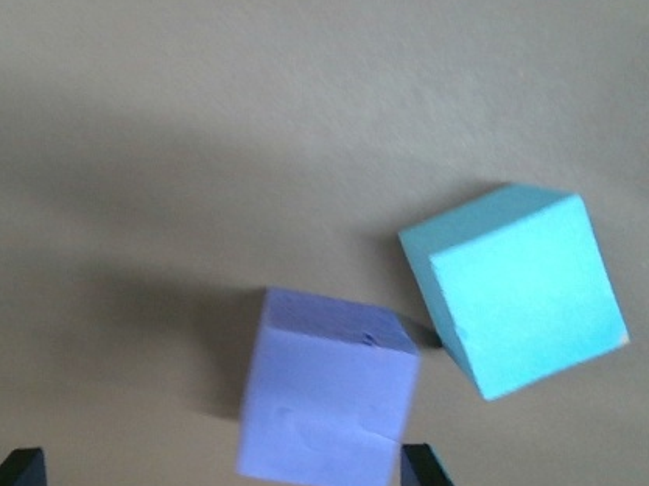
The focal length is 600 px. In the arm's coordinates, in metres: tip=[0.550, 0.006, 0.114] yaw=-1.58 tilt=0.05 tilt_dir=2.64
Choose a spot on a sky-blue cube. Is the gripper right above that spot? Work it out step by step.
Sky-blue cube: at (508, 267)
Spot straight below the gripper: (245, 323)
Error right in the picture ≈ 0.098 m
Error up in the picture ≈ 0.038 m
Picture right, in the arm's axes = (cos(yaw), sin(yaw)) = (cos(-1.58), sin(-1.58)) = (-0.009, -1.000)
Picture up, in the arm's axes = (-sin(yaw), cos(yaw)) = (1.000, -0.009)
Move = error right * picture right + error up * picture up = 0.098 * (-0.009, -1.000) + 0.038 * (1.000, -0.009) = (0.037, -0.098) m
Goal = tip + move = (0.550, 0.006) + (0.037, -0.098) = (0.587, -0.092) m
Distance to move = sqrt(0.037^2 + (-0.098)^2) = 0.105 m
Lined up (within 0.02 m)? 0.105 >= 0.02, so no
